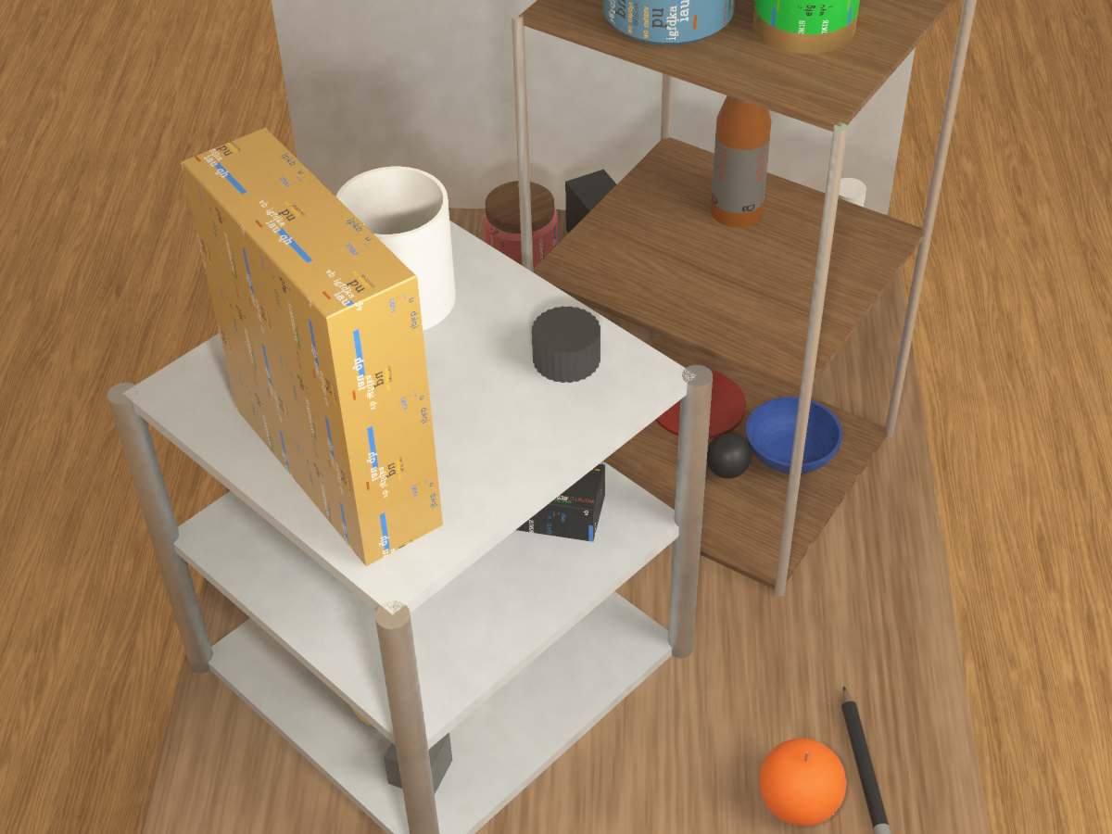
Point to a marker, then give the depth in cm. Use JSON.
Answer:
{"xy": [865, 765], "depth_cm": 122.4}

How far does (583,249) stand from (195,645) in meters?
0.439

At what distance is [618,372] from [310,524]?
0.235 metres

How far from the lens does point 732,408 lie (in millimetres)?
1492

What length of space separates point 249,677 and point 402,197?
0.416 m

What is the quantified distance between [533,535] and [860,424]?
1.368ft

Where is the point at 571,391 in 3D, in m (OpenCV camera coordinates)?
(0.010, -0.017, 1.087)

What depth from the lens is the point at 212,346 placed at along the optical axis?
1.124m

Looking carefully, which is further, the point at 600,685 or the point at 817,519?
the point at 817,519

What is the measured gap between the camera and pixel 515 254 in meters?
1.555

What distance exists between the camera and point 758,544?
4.541 ft

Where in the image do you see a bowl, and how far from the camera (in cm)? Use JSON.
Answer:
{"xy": [779, 430], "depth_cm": 146.9}

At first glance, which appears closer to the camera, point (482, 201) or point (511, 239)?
point (511, 239)

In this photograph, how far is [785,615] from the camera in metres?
1.338

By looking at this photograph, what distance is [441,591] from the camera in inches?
45.66

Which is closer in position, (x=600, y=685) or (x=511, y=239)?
(x=600, y=685)

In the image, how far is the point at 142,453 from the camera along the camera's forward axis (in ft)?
3.684

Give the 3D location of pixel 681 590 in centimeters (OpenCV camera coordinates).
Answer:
(9.6, 13.3, 124.8)

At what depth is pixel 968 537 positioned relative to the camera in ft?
7.753
